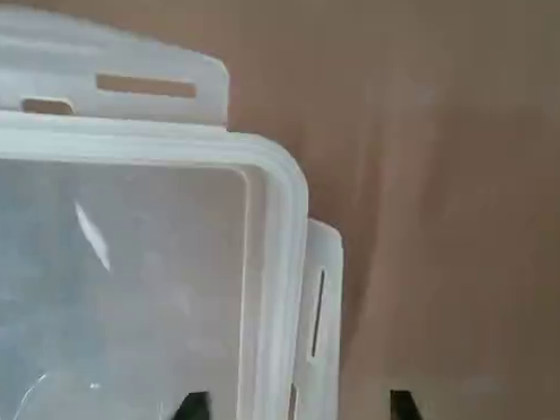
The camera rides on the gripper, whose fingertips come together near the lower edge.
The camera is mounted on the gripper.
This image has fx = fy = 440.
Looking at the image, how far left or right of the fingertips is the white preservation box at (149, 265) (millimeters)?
My estimate is 87 mm left.
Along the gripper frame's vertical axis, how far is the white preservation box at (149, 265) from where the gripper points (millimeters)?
It's 37 mm up in the gripper's frame.
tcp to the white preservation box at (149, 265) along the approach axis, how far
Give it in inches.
I'd say 3.2 in.
